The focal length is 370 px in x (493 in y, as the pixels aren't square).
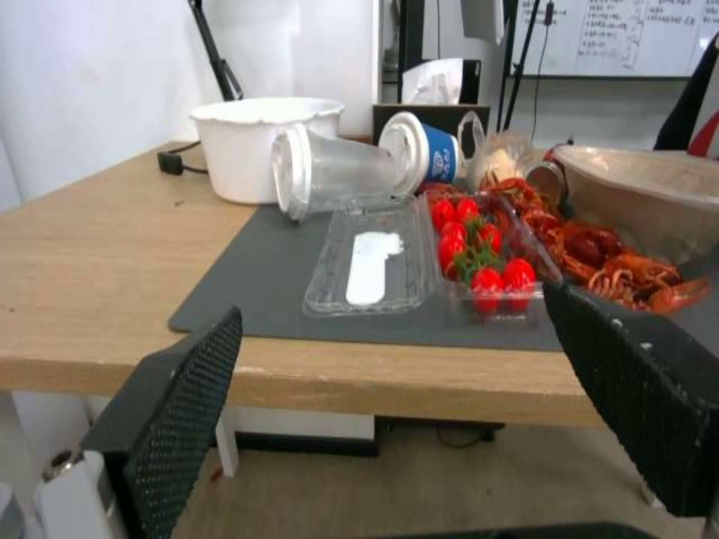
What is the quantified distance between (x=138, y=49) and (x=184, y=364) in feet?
3.032

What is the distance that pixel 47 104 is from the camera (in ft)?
2.755

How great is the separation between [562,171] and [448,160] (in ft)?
0.508

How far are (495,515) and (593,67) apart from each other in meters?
2.389

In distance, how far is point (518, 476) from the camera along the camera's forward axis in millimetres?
1105

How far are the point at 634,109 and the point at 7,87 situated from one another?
3494 millimetres

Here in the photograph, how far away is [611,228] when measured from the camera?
1.239 ft

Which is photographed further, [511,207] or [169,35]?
[169,35]

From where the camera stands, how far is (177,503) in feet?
0.283

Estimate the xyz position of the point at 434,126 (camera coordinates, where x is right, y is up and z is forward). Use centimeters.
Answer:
(13.9, 21.9, 70.4)

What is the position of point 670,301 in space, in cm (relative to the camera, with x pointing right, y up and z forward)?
(23.4, -1.3, 27.7)

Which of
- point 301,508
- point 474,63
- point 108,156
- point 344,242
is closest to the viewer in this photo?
point 344,242

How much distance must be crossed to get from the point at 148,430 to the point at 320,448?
3.719 feet

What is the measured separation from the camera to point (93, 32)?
30.90 inches

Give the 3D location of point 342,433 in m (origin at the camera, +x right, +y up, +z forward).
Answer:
(-0.063, -0.363, 1.127)

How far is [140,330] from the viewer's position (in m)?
0.276

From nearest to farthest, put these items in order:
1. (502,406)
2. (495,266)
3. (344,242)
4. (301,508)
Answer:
(502,406) < (495,266) < (344,242) < (301,508)

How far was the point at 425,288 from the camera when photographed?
283 millimetres

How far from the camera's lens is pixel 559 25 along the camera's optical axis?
2.327 meters

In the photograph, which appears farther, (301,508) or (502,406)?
(301,508)

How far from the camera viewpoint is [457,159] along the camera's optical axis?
55.0 cm

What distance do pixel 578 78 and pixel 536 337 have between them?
2.756 m

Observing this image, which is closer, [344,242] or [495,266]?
[495,266]
